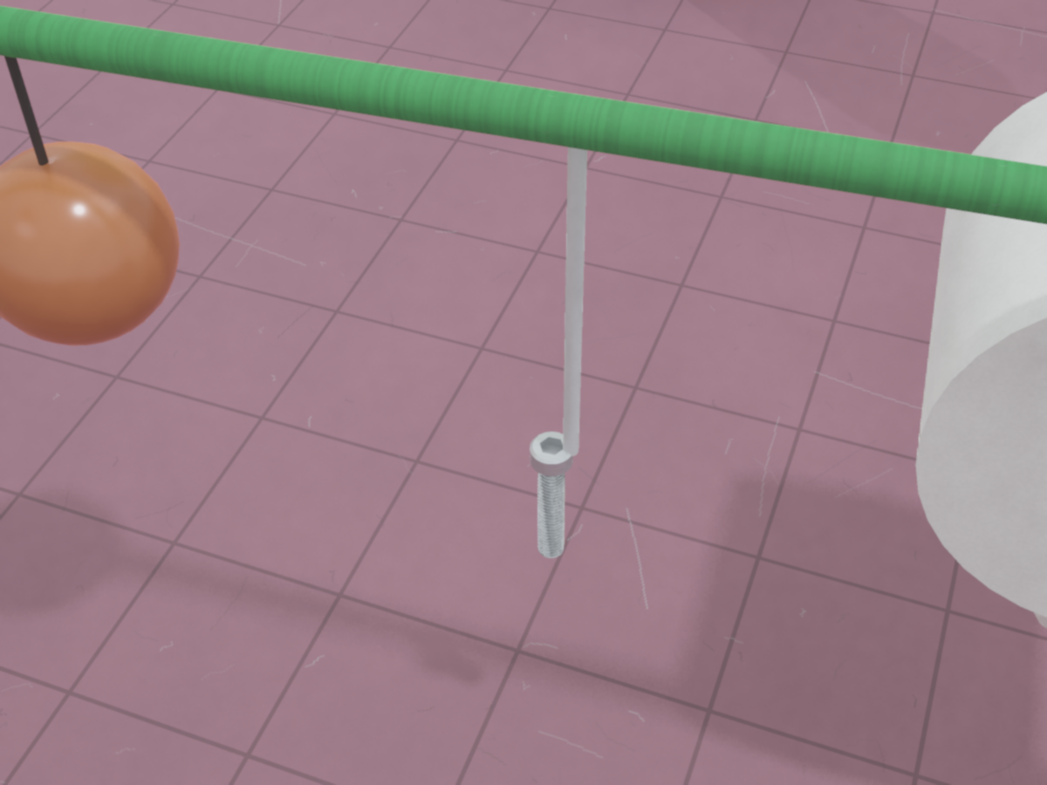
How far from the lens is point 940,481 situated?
0.853 ft

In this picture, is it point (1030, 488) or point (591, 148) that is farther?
point (1030, 488)

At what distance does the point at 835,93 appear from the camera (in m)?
0.567

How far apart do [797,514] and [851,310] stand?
0.314 ft

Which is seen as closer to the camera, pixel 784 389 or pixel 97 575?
pixel 97 575

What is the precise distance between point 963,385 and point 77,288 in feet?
0.560

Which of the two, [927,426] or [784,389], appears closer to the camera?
[927,426]

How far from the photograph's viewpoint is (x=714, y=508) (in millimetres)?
411

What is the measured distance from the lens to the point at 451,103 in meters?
0.230

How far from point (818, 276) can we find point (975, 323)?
240mm

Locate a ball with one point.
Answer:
(83, 244)

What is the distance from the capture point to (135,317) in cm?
28.5

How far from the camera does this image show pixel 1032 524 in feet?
0.854

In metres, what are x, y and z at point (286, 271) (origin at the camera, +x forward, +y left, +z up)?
(0.490, 0.085, 0.043)

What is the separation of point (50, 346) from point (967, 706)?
1.025 feet

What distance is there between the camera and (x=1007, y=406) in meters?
0.244

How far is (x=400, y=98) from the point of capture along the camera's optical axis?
0.761 ft

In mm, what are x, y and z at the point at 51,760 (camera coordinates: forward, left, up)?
(354, 122, -95)
